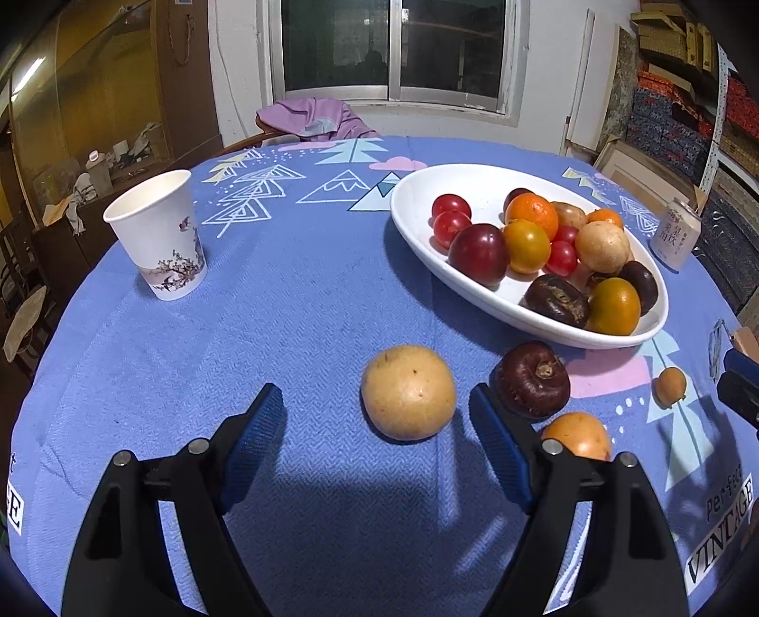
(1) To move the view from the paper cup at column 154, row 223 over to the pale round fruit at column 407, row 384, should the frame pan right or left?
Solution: Right
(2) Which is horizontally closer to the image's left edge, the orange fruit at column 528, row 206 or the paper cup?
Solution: The paper cup
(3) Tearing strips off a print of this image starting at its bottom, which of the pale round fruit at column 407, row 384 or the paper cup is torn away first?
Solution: The pale round fruit
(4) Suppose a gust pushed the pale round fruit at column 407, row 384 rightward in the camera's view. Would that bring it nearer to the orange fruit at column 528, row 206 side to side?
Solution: Yes
